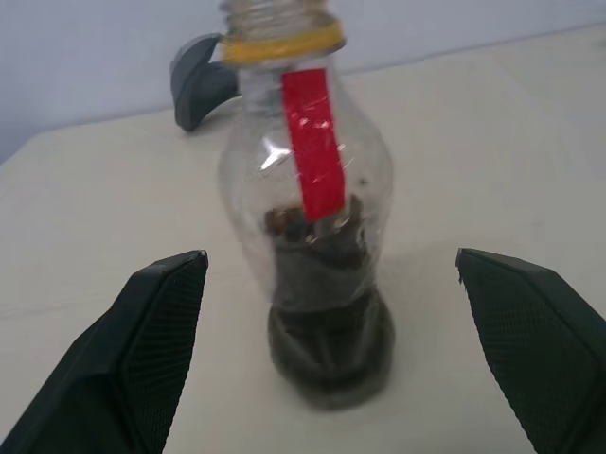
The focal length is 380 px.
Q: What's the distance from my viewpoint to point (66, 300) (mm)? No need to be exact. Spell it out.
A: Two hundred forty-three millimetres.
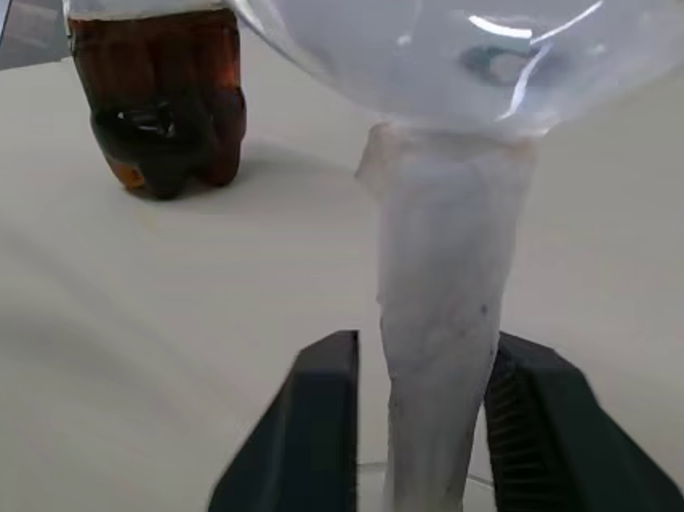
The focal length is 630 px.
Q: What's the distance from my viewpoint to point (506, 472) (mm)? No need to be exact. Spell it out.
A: Eighty millimetres.
